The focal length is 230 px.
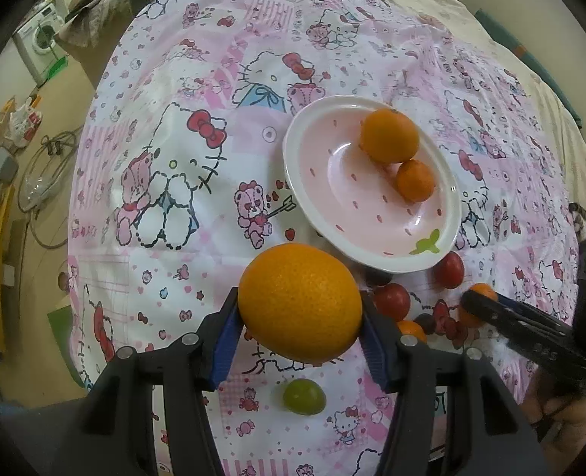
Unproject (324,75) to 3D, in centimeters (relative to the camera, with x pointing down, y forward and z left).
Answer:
(-20.3, 24.0, -3.8)

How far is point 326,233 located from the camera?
171mm

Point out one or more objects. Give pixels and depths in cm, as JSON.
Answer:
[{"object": "green fruit", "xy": [304, 396], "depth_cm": 13.6}, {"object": "pink plate", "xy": [320, 204], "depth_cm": 19.7}, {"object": "smaller mandarin", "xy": [415, 180], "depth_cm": 20.1}, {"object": "pink cartoon-print cloth", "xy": [164, 181], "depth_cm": 16.6}]

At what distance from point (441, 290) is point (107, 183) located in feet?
1.168

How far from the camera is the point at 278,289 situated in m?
0.087

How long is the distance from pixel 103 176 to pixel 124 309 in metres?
0.151

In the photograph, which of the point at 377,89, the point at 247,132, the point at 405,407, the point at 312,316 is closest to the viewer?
the point at 405,407

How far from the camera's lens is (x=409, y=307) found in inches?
7.06

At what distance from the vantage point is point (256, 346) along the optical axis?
15.7 cm

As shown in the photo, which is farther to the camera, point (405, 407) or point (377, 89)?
point (377, 89)

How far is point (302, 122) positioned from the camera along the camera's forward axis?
201mm

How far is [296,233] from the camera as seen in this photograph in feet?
0.627

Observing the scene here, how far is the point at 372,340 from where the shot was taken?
0.268 ft

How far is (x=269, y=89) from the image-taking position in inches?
8.55

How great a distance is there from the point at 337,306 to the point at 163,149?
18.1cm

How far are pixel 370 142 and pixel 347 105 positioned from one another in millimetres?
58

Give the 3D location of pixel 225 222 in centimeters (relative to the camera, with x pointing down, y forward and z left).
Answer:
(-1.2, 17.5, 5.2)

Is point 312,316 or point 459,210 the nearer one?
point 312,316
